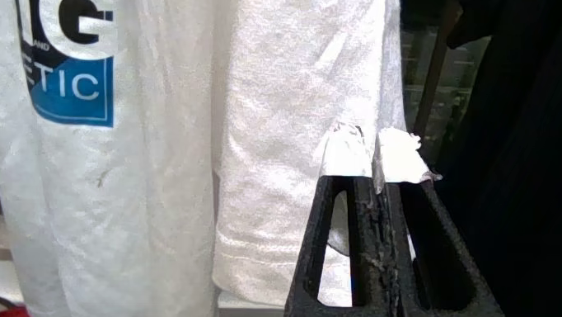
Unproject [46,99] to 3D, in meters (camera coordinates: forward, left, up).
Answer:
(0.331, 0.139, 0.035)

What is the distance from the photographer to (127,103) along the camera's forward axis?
12.83 inches

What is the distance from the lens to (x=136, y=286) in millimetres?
405

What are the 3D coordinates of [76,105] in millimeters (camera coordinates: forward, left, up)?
(329, 121, 31)

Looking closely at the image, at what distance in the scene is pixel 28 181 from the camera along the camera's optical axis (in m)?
0.479

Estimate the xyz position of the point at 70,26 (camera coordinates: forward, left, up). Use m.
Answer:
(0.300, 0.113, 0.071)

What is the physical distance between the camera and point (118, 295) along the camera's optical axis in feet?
1.348

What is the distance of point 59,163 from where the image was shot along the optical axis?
1.174 ft

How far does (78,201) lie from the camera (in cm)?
37.2

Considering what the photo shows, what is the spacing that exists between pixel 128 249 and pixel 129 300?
0.050m

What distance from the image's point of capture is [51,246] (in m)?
0.520

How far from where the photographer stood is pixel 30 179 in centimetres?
47.7

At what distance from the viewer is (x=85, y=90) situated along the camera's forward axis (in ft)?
1.058
